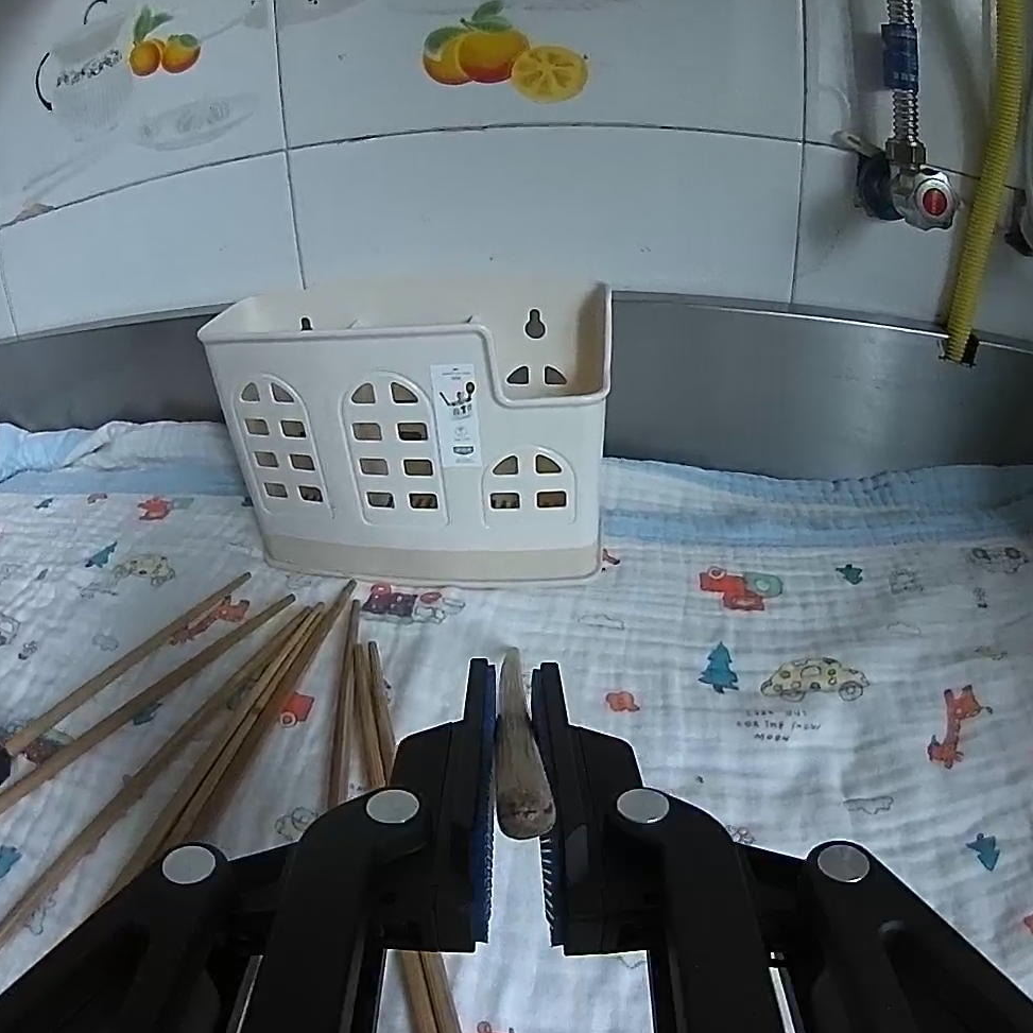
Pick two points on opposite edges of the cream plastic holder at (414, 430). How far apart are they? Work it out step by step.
Physical size: about 15.6 cm
Opposite edges: (404, 279), (411, 580)
Apparent size = sqrt((411 - 404)^2 + (580 - 279)^2) = 301 px
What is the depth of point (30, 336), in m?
0.460
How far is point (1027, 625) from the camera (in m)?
0.275
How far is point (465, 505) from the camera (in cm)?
31.2
